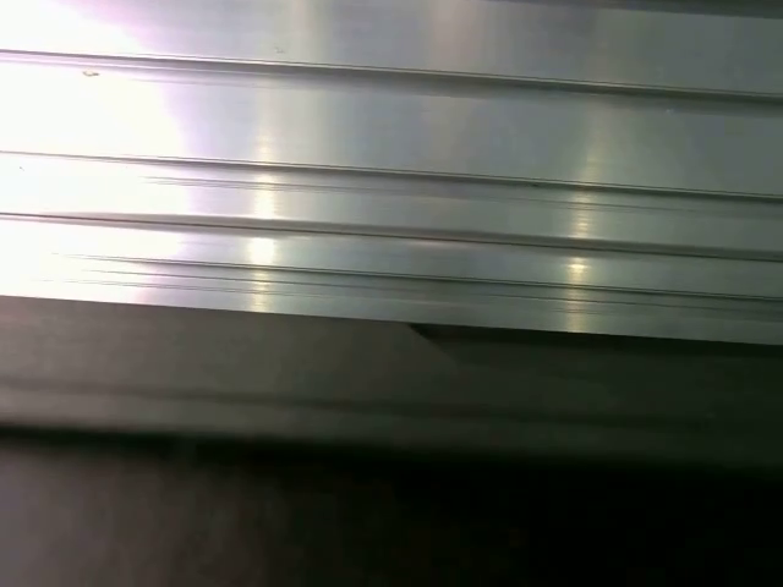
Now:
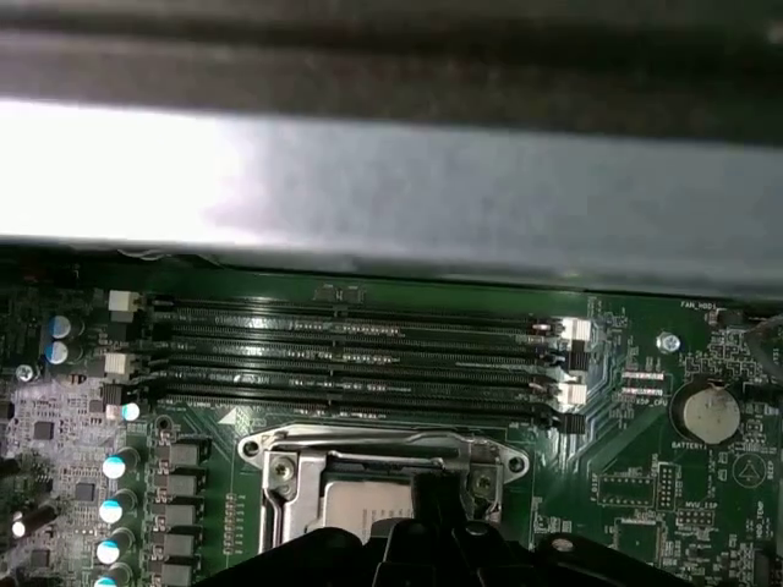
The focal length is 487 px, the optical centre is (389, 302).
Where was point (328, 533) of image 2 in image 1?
out of view
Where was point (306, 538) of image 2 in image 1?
out of view
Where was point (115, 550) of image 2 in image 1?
out of view
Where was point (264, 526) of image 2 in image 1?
out of view
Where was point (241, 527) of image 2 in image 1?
out of view
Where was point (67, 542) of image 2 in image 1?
out of view
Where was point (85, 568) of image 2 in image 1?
out of view
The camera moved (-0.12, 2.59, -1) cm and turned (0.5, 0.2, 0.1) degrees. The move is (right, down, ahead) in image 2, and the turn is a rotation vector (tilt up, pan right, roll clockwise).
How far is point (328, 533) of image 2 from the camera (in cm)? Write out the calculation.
Match in image 1: out of view, so can't triangulate
Estimated depth ≈ 10.7 cm
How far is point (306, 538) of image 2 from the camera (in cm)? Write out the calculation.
Match in image 1: out of view, so can't triangulate
Estimated depth ≈ 10.4 cm
